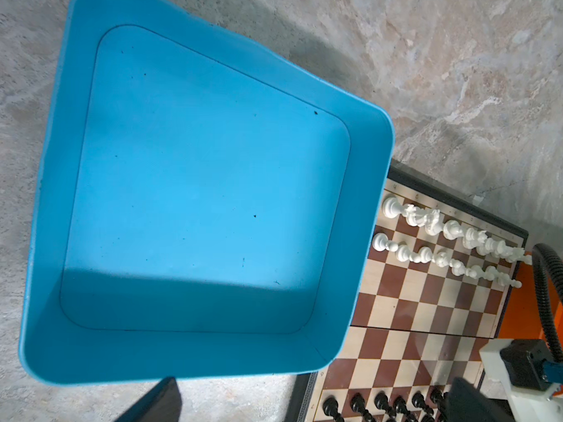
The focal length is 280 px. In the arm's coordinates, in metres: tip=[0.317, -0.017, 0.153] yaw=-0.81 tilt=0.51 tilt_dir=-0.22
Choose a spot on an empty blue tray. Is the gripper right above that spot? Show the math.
Empty blue tray: pixel (45, 232)
Spot straight below the gripper: (233, 266)
Error right in the image ≈ -0.093 m
Error up in the image ≈ 0.042 m
Image right, in the arm's axes = (cos(yaw), sin(yaw)) = (cos(-0.81), sin(-0.81)) = (0.689, -0.724)
Image up, in the arm's axes = (-sin(yaw), cos(yaw)) = (0.724, 0.689)
Move = error right × image right + error up × image up = -0.093 × (0.689, -0.724) + 0.042 × (0.724, 0.689) = (-0.034, 0.096) m
Target = tip + move = (0.317, -0.017) + (-0.034, 0.096) = (0.283, 0.079) m
Length of the move = √((-0.034)² + 0.096²) = 0.102 m
Lined up (within 0.02 m)? 0.102 ≥ 0.02, so no
